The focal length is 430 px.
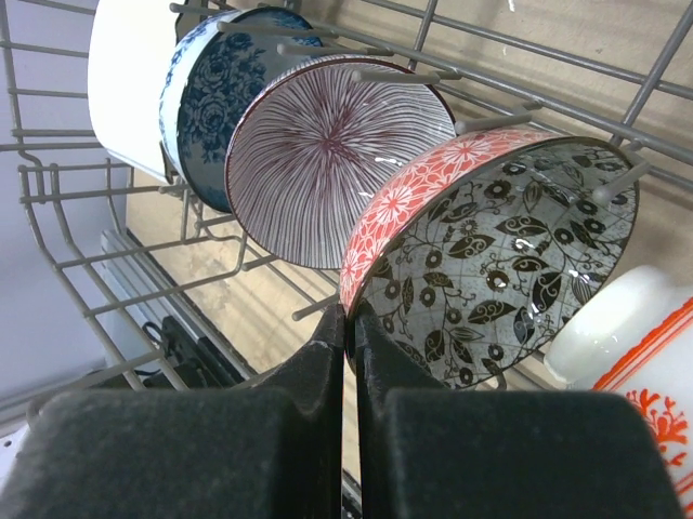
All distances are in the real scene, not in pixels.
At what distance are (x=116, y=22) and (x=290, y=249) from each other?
0.512ft

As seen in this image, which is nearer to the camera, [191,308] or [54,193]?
[54,193]

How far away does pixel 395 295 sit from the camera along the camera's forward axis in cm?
18.4

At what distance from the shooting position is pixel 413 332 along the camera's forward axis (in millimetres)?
188

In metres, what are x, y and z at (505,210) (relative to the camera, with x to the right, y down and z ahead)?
(0.065, -0.024, 0.183)

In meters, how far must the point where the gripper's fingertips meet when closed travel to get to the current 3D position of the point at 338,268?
0.091

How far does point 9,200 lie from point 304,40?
1.593 ft

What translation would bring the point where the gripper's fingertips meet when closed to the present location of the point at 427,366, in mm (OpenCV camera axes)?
(33, 28, 36)

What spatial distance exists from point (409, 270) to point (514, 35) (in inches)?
5.56

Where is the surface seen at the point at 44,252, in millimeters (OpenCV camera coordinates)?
(-240, -10, 327)

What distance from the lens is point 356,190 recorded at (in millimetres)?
246

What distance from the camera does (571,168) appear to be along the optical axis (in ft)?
0.520

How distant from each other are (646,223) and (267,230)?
0.607ft

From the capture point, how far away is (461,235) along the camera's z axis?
0.189 meters

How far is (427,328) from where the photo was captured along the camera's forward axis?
0.627ft

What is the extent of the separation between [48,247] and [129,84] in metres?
0.471

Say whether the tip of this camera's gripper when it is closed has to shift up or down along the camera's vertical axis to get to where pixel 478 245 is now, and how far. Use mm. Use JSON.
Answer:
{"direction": "up", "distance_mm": 24}

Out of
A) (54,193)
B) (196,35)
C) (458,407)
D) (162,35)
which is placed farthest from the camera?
(54,193)

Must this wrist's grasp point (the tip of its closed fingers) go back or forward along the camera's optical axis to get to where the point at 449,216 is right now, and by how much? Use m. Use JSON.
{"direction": "forward", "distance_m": 0.033}

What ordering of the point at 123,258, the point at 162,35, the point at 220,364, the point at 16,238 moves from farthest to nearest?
the point at 123,258, the point at 16,238, the point at 220,364, the point at 162,35

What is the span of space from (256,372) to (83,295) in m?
0.393

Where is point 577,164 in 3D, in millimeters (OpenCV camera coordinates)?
(82, -37, 155)

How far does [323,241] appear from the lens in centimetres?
24.1

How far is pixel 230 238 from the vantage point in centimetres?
42.6

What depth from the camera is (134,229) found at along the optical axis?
58.4cm

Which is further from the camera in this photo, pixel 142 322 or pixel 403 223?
pixel 142 322

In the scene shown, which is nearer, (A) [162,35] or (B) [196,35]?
(B) [196,35]
